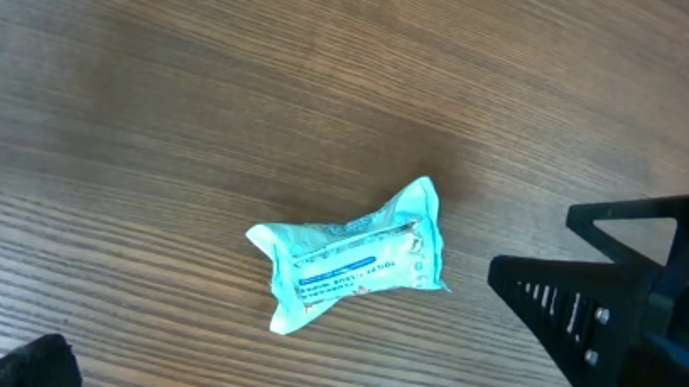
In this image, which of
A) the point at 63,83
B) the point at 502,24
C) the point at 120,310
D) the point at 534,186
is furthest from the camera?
the point at 534,186

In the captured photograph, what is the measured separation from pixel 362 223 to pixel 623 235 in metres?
0.23

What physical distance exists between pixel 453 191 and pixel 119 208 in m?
0.22

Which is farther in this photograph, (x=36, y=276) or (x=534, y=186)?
(x=534, y=186)

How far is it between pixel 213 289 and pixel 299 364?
0.266 feet

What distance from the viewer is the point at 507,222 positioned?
16.11 inches

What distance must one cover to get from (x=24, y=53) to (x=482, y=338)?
363mm

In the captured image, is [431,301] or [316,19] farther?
[431,301]

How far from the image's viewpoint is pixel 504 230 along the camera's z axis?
0.41m

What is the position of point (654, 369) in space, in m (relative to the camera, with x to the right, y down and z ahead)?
(0.049, 0.028, 0.087)

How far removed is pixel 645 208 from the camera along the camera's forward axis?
0.31 meters

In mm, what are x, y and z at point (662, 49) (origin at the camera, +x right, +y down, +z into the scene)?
(251, -113, 420)

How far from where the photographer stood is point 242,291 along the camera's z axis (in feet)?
1.21

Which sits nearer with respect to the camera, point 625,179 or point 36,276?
point 36,276

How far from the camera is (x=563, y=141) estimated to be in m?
0.41

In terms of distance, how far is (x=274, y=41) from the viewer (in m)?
0.35

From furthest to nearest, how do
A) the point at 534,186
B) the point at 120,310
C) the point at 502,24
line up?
the point at 534,186 → the point at 502,24 → the point at 120,310

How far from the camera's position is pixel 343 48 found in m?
0.36

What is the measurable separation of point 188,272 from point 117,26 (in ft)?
0.52

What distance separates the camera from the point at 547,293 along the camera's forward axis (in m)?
0.25

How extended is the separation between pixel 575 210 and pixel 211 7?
25.8 cm

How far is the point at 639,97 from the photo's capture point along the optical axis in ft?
1.38

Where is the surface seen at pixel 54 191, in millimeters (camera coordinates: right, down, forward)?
(-173, -1, 330)
